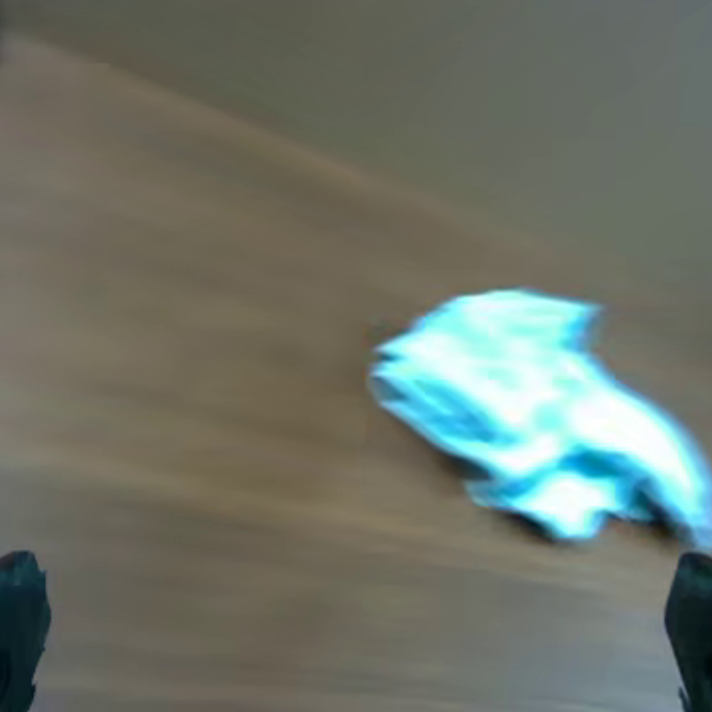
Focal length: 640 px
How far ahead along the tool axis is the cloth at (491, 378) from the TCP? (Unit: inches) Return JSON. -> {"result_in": 9.0}
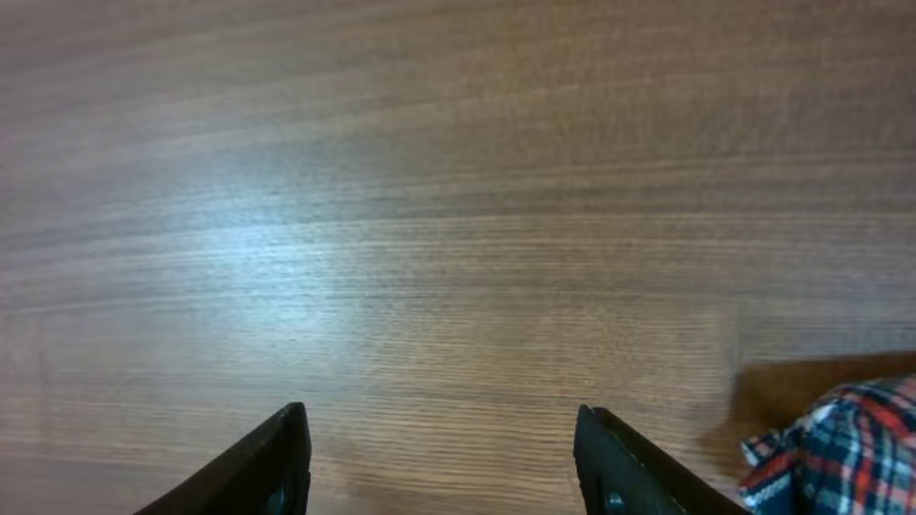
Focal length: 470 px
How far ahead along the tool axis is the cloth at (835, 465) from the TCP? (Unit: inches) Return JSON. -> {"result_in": 2.4}
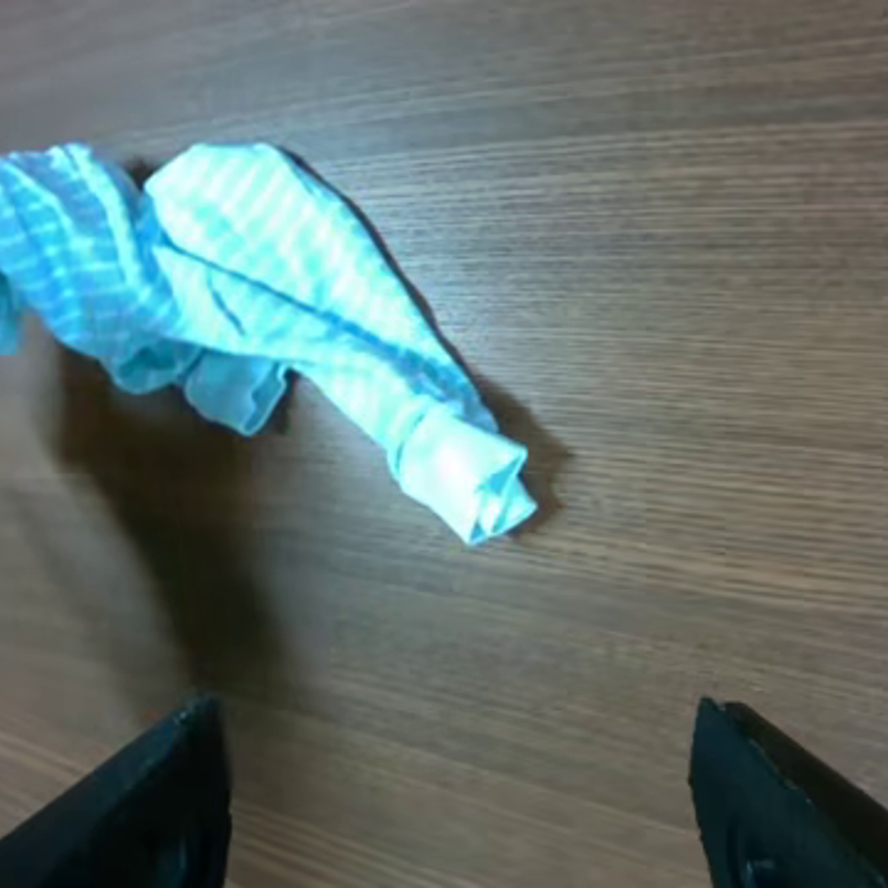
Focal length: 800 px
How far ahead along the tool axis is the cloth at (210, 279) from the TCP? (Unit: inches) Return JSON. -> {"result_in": 9.5}
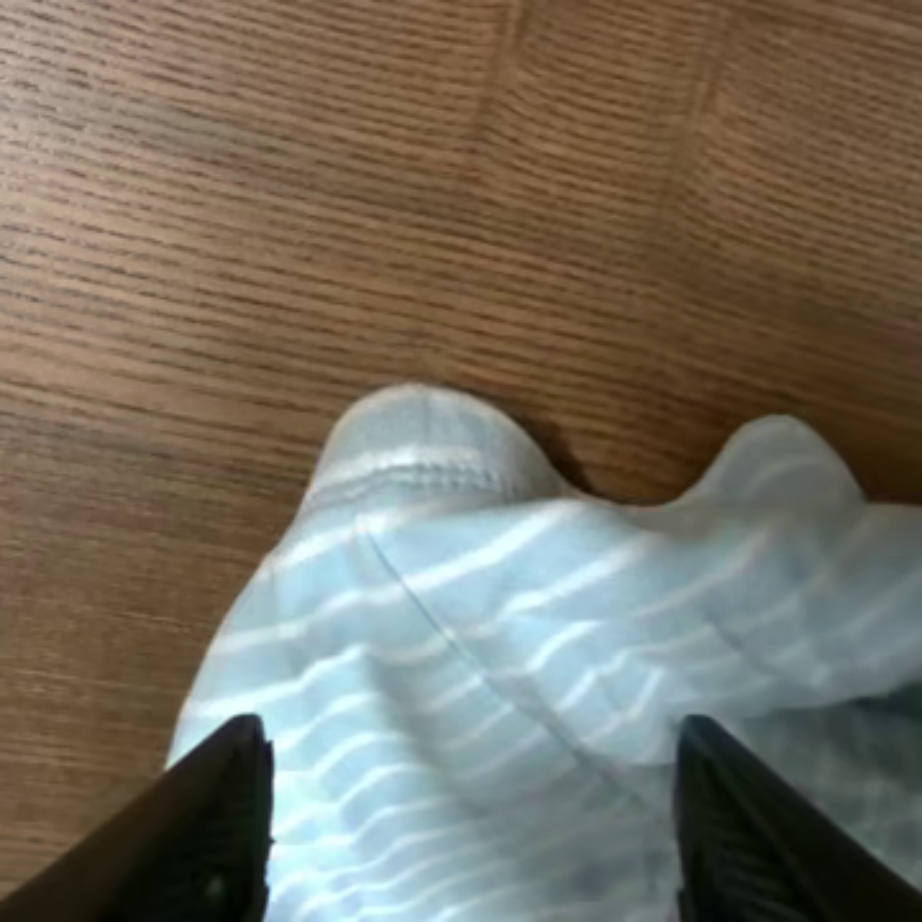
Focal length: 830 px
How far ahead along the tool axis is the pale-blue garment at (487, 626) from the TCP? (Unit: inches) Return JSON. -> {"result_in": 2.3}
